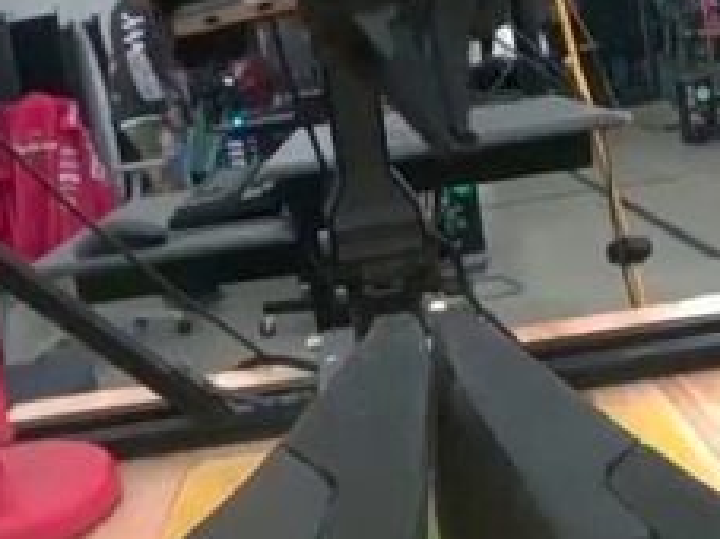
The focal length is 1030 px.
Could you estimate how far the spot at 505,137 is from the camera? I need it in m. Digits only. 1.29
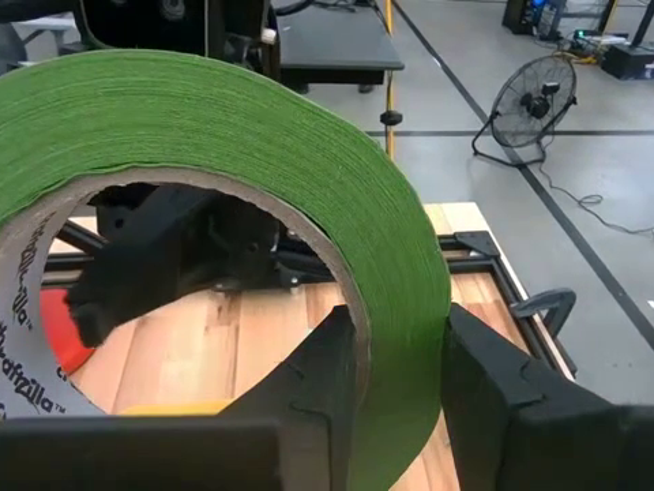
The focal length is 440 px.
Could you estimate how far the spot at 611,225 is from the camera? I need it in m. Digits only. 2.18
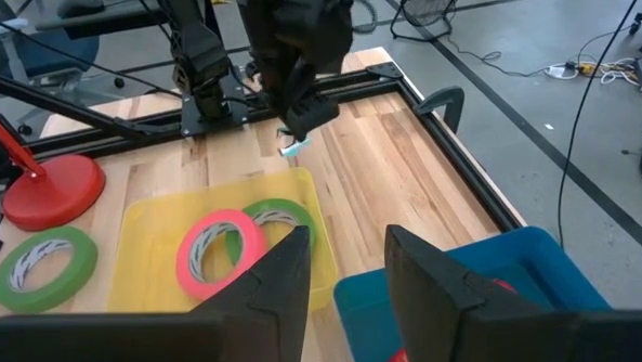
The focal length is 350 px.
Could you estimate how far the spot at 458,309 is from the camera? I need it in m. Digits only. 0.06
